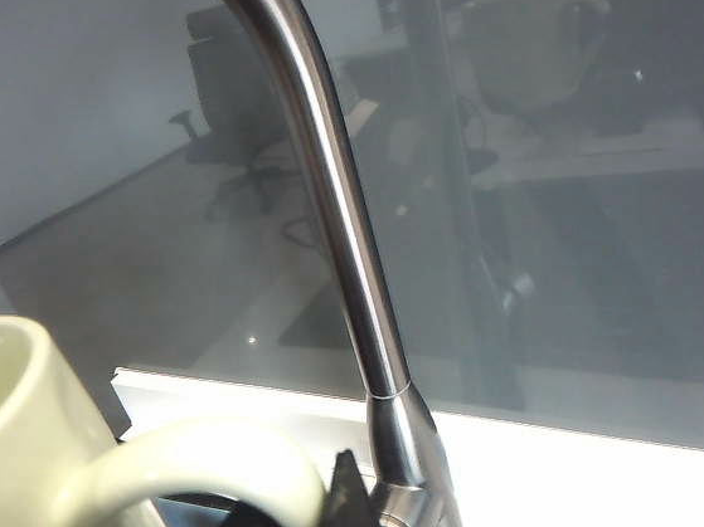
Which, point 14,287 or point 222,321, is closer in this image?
point 222,321

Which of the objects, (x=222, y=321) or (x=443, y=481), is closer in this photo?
(x=443, y=481)

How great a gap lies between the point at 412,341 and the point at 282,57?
210mm

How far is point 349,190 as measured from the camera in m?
0.25

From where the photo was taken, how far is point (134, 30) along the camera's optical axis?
340mm

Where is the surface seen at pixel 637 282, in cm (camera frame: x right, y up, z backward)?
(14.4, -1.0, -28.7)

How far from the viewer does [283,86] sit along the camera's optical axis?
22.9 cm

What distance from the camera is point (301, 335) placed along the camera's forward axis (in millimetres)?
415

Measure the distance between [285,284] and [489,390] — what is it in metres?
0.15

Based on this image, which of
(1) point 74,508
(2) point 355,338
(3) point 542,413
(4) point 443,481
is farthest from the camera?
(3) point 542,413

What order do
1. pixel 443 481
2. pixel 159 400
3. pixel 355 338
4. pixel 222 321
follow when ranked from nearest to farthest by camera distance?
pixel 355 338, pixel 443 481, pixel 222 321, pixel 159 400

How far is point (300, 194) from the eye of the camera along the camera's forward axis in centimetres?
35.1

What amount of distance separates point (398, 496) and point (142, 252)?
0.27m

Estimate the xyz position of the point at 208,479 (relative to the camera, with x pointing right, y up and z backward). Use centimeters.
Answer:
(-1.9, -2.9, -7.7)

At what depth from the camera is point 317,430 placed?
0.43 m

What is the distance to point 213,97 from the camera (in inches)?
13.45

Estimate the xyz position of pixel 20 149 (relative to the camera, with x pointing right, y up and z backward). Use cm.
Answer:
(-24.6, 8.5, -43.4)

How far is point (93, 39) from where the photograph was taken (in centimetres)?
35.5

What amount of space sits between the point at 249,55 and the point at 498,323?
208mm

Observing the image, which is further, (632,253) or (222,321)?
(222,321)

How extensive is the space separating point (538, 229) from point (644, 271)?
55 mm

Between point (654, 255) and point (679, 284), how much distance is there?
20 millimetres

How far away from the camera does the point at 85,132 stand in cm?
39.9
